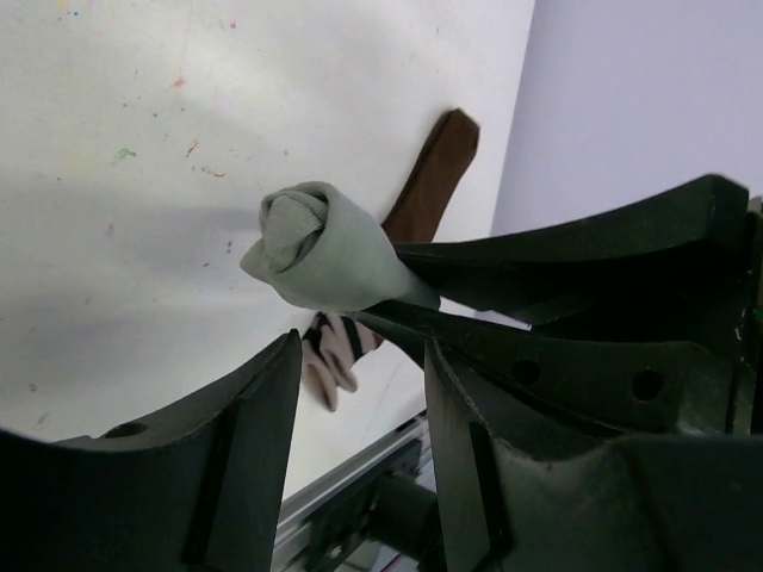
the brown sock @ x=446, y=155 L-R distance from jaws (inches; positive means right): 2.5
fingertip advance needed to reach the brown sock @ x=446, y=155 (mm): 282
